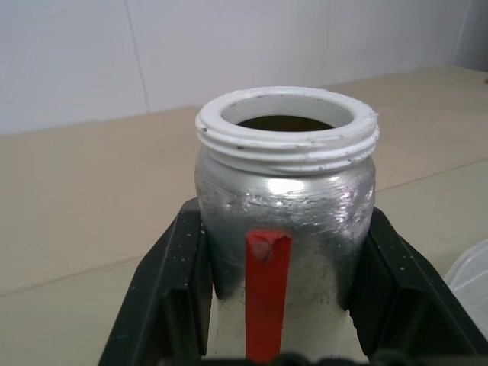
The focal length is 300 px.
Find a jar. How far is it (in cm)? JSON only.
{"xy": [300, 183], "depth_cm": 5.9}
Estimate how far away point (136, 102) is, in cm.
56.8
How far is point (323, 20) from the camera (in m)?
0.608
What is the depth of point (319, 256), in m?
0.063
